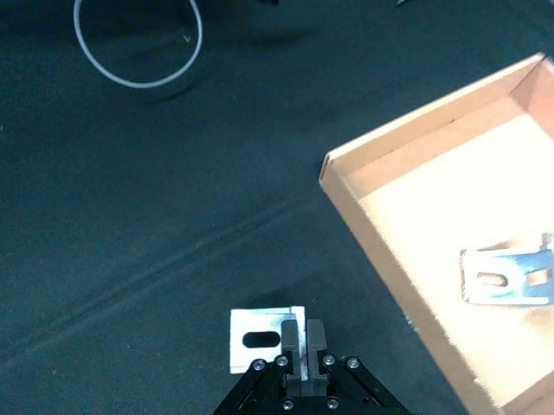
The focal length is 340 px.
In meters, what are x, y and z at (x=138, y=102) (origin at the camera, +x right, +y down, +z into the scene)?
(-0.113, -0.087, 0.278)

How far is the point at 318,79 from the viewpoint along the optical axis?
0.30 metres

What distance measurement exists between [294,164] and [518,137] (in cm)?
19.2

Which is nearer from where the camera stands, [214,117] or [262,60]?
[214,117]

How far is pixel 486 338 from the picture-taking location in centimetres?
22.1

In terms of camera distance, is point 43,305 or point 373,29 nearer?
point 43,305

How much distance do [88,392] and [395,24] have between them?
388 millimetres

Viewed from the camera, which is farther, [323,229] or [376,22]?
[376,22]

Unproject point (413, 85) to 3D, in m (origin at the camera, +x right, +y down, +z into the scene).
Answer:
(0.122, -0.110, 0.302)

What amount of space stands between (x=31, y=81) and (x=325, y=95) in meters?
0.24

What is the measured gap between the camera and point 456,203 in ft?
0.84

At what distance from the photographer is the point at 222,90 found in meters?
0.29

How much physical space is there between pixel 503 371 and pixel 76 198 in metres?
0.31

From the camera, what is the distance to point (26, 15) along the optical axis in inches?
11.98

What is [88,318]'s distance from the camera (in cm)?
21.5

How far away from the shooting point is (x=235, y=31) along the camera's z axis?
12.29 inches

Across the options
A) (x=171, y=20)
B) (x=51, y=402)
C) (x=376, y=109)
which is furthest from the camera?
(x=171, y=20)

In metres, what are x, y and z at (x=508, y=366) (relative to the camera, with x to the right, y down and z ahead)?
(0.148, 0.101, 0.216)

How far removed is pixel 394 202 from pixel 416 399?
0.13 m

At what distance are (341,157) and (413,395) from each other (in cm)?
15.7

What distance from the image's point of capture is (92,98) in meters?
0.28

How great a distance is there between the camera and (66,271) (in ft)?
0.74

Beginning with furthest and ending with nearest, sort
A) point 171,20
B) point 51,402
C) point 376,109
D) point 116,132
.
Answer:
point 171,20 → point 376,109 → point 116,132 → point 51,402
